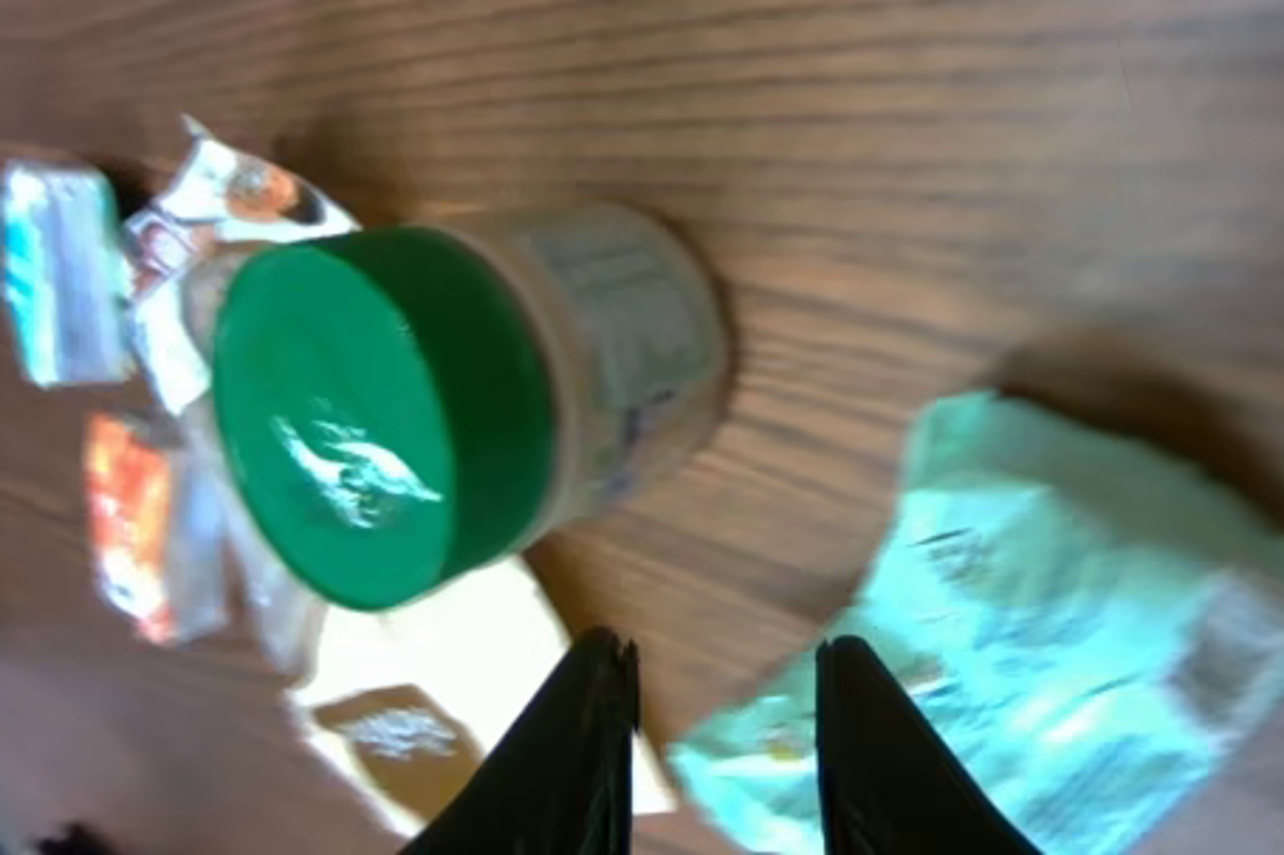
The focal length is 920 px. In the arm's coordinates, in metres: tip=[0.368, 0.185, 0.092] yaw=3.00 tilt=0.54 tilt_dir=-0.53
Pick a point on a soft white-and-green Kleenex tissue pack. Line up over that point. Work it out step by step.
Soft white-and-green Kleenex tissue pack: at (1090, 613)
Spot straight below the gripper: (943, 476)
Error right in the picture: about 0.025 m
Error up in the picture: about -0.015 m
Picture right, in the arm's axes = (cos(yaw), sin(yaw)) = (cos(3.00), sin(3.00)) = (-0.990, 0.141)
Picture up, in the arm's axes = (-sin(yaw), cos(yaw)) = (-0.141, -0.990)
Move = error right * picture right + error up * picture up = 0.025 * (-0.990, 0.141) + (-0.015) * (-0.141, -0.990) = (-0.023, 0.018) m
New position = tip + move = (0.368, 0.185) + (-0.023, 0.018) = (0.345, 0.203) m
Distance to move = sqrt((-0.023)^2 + 0.018^2) = 0.029 m
Lined up to begin with (within 0.02 m)? 0.029 >= 0.02, so no
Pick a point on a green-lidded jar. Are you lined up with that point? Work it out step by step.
Green-lidded jar: at (469, 362)
Spot straight below the gripper: (943, 476)
Error right in the picture: about -0.066 m
Error up in the picture: about 0.020 m
Picture right, in the arm's axes = (cos(yaw), sin(yaw)) = (cos(3.00), sin(3.00)) = (-0.990, 0.141)
Picture up, in the arm's axes = (-sin(yaw), cos(yaw)) = (-0.141, -0.990)
Move = error right * picture right + error up * picture up = -0.066 * (-0.990, 0.141) + 0.020 * (-0.141, -0.990) = (0.063, -0.029) m
New position = tip + move = (0.368, 0.185) + (0.063, -0.029) = (0.431, 0.156) m
Distance to move = sqrt(0.063^2 + (-0.029)^2) = 0.069 m
Lined up (within 0.02 m)? 0.069 >= 0.02, so no
